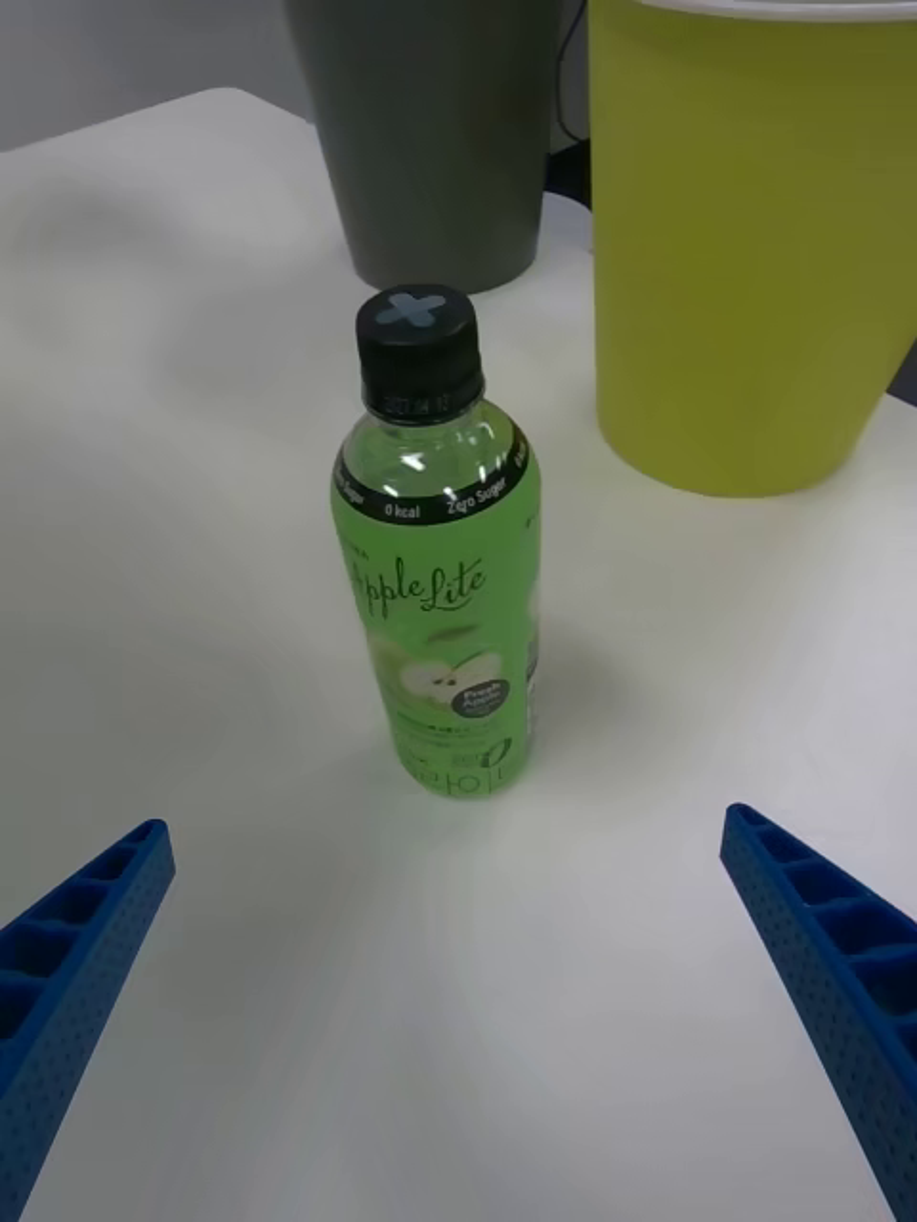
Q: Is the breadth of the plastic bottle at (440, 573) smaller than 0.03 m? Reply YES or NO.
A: NO
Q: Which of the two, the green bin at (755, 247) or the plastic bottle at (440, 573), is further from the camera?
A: the green bin
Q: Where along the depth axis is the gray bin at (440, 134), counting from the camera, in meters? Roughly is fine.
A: ~0.49 m
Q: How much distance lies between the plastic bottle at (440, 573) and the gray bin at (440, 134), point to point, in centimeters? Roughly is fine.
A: ~41 cm
